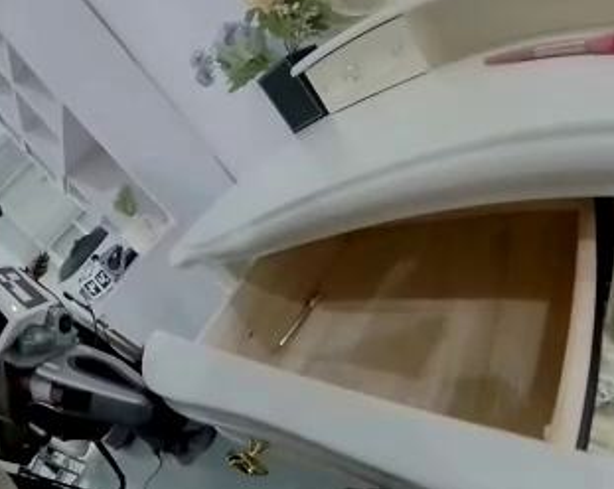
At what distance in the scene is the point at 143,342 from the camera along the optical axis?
33.31 inches

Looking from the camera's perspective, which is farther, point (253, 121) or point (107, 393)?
point (253, 121)

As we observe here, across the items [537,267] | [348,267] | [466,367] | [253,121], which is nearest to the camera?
[466,367]

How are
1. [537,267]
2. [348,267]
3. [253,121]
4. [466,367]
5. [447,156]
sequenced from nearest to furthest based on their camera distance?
[447,156] → [466,367] → [537,267] → [348,267] → [253,121]

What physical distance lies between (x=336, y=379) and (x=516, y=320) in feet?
0.527

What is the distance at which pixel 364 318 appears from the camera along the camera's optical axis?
0.285m

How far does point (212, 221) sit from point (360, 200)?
0.274m

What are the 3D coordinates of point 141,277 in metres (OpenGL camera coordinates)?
(-0.497, -0.074, -0.875)

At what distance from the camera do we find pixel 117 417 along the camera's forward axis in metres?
0.198

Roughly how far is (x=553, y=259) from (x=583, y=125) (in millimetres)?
160

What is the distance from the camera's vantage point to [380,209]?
6.20 inches

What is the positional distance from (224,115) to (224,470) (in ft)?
4.159

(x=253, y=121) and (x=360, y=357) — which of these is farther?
(x=253, y=121)

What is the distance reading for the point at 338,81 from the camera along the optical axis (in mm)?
436

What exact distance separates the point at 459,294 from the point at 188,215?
91.6cm

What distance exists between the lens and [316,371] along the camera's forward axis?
0.882 feet

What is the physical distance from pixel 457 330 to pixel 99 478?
2.458m

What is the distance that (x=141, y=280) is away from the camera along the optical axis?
875mm

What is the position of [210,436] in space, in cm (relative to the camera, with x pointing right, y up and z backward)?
(-48.1, -83.4, -116.4)

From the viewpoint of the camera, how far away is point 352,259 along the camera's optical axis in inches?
14.92

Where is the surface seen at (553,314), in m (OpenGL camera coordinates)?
(0.173, -0.039, -0.164)

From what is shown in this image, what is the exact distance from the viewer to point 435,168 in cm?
13.0

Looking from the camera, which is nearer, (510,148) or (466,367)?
(510,148)
